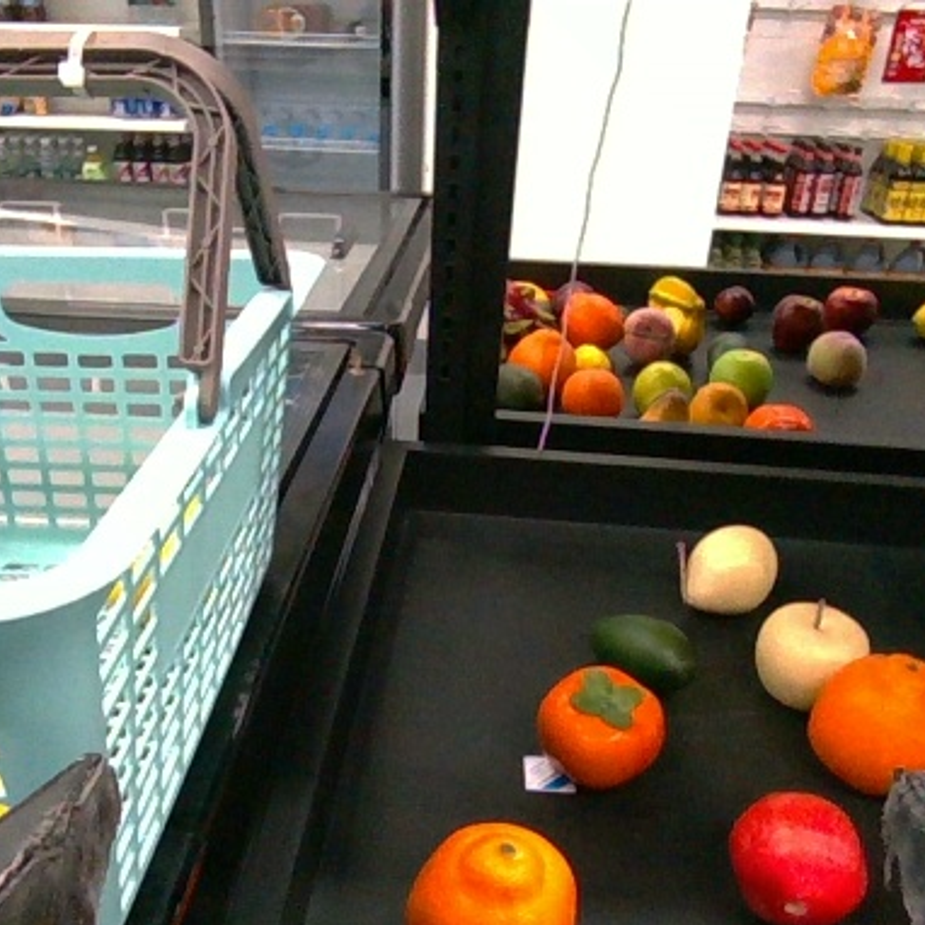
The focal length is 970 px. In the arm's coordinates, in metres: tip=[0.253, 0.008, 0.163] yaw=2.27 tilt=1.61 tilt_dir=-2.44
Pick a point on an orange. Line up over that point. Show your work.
Orange: pixel (490, 911)
Where the gripper would land: below the picture
Offset right in the picture: about 0.038 m
Offset up in the picture: about 0.274 m
Picture right, in the arm's axes = (cos(yaw), sin(yaw)) = (cos(2.27), sin(2.27)) = (-0.644, 0.765)
Picture up, in the arm's axes = (-sin(yaw), cos(yaw)) = (-0.765, -0.644)
Move = offset right * picture right + offset up * picture up = 0.038 * (-0.644, 0.765) + 0.274 * (-0.765, -0.644) = (-0.234, -0.147) m
Goal = tip + move = (0.253, 0.008) + (-0.234, -0.147) = (0.019, -0.139) m
Distance to move = sqrt((-0.234)^2 + (-0.147)^2) = 0.276 m
Lined up to begin with (within 0.02 m)? 0.276 >= 0.02, so no
